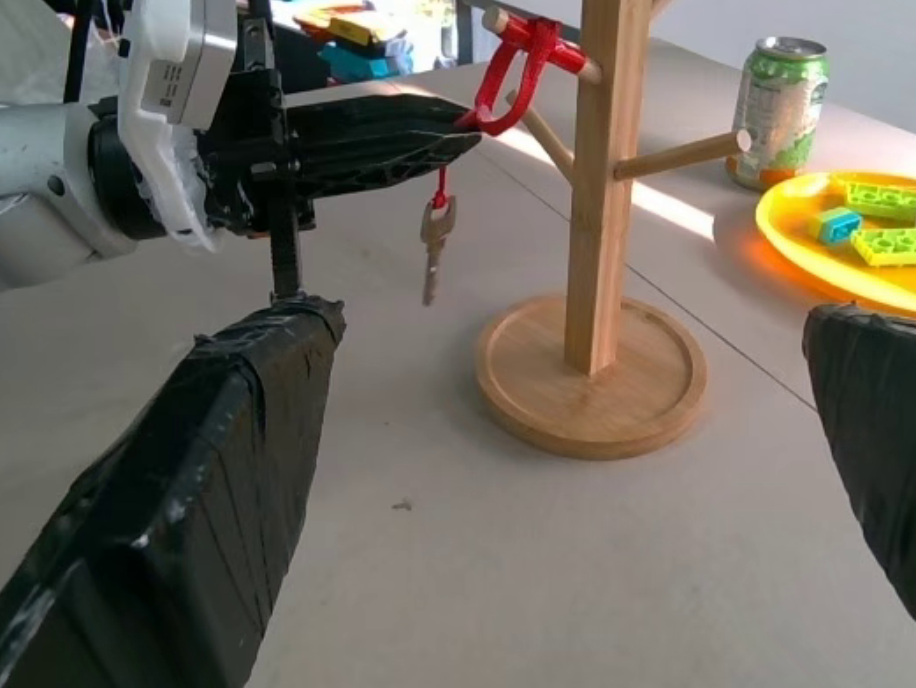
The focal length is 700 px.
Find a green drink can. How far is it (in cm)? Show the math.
Position in the image: (785, 74)
Endpoints: (738, 106), (817, 121)
Apparent size = sqrt((817 - 738)^2 + (121 - 106)^2) = 80 px
Actual size: about 6.1 cm
Distance = focal length * actual size / apparent size = 700 * 6.1 / 80 = 53.4 cm
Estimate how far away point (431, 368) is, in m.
0.390
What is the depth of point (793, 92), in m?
0.525
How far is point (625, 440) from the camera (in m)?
0.331
